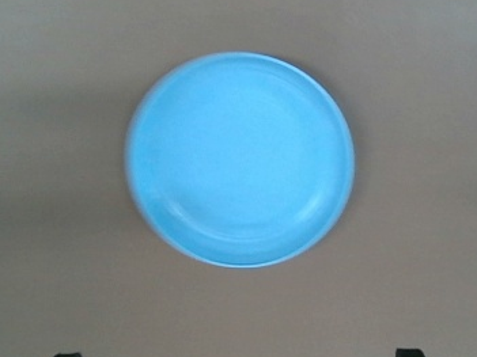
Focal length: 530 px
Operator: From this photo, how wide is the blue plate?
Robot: 20.4 cm
